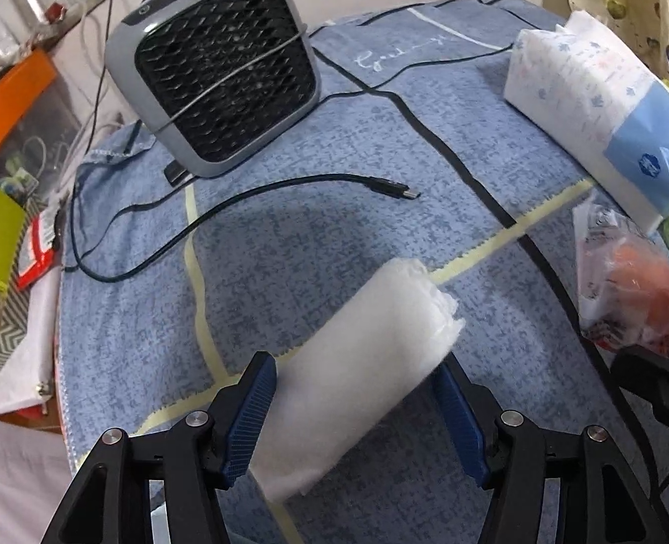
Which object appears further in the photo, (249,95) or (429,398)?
(249,95)

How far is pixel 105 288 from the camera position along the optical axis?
0.559 ft

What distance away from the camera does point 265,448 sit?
0.107 metres

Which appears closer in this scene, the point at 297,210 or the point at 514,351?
the point at 514,351

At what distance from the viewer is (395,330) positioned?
0.352 feet

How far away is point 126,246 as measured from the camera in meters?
0.184

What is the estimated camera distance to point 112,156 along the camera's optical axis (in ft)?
0.729

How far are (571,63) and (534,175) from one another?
0.251ft

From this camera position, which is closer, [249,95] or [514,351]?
[514,351]

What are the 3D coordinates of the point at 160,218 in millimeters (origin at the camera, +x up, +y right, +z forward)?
(38, -122, 190)

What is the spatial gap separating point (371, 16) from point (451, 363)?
40.4 cm

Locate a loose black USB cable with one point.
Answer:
[385, 186]

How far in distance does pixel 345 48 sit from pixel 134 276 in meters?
0.279

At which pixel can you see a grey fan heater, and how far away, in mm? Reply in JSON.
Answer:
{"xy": [217, 86], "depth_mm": 146}

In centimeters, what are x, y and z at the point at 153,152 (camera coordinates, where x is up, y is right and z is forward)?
(10.9, -16.8, 23.5)

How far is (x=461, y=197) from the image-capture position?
5.77 inches

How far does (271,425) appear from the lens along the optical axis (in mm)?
110

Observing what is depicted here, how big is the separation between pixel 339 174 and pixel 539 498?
0.169 meters

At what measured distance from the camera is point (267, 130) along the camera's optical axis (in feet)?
0.605

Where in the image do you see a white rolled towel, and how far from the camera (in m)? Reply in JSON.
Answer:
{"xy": [358, 368], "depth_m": 0.107}

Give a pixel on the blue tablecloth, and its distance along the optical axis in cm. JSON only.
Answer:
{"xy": [303, 247], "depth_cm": 15.2}
